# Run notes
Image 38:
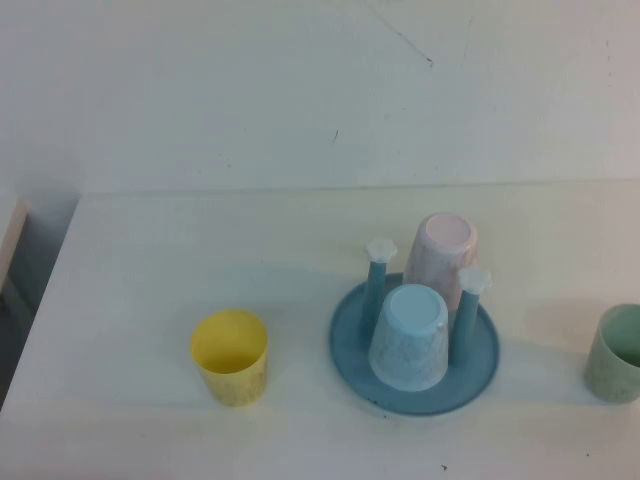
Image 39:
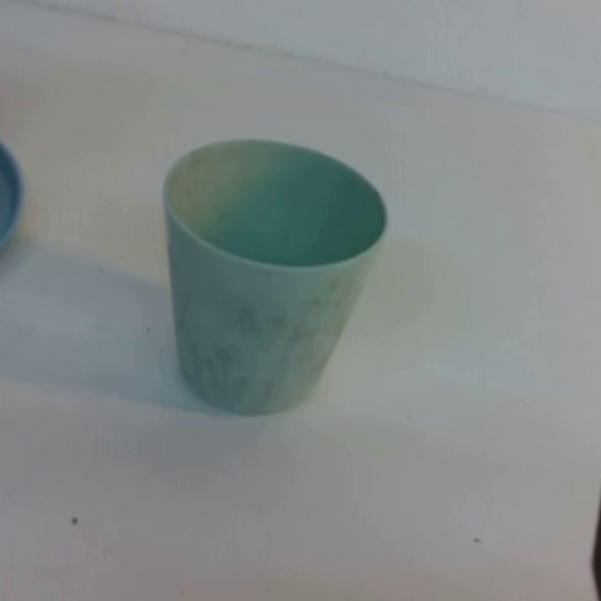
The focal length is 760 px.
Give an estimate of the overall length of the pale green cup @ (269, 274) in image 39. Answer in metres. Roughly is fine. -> 0.11 m
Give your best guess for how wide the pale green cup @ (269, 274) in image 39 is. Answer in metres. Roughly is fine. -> 0.07 m
